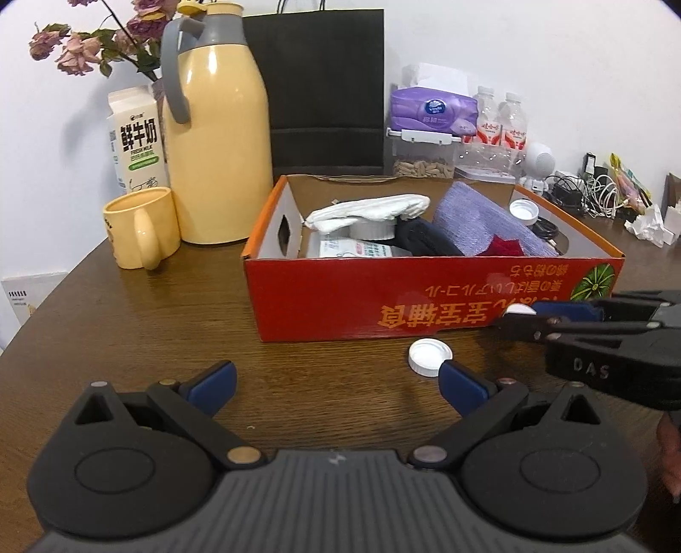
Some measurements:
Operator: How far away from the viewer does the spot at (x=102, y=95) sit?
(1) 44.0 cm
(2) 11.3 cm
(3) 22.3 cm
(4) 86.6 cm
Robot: 1
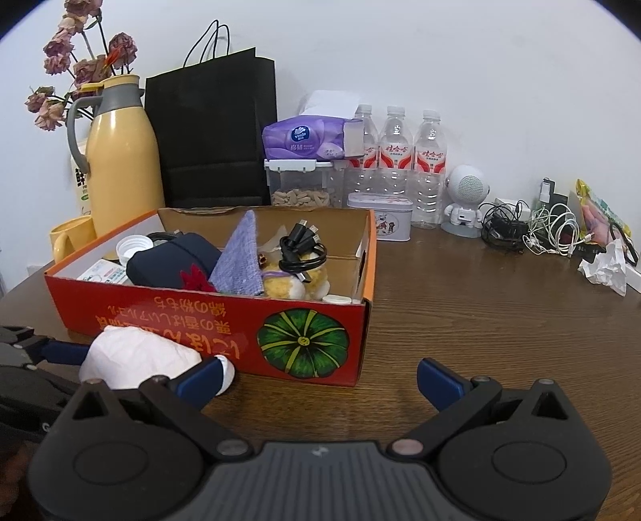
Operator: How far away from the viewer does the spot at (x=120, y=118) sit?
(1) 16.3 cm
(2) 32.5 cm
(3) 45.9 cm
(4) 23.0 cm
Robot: 2
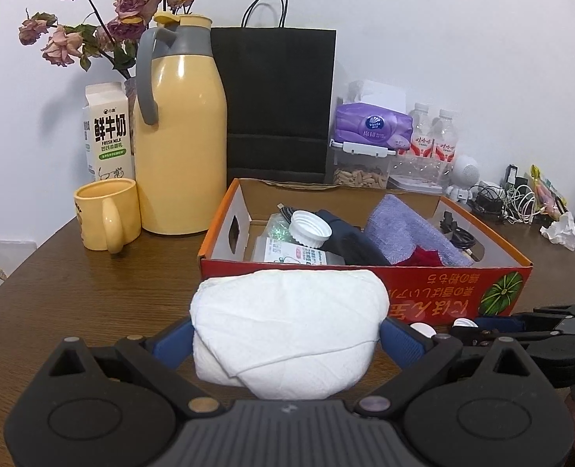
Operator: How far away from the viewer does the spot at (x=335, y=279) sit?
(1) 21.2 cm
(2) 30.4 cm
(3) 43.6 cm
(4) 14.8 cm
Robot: 4
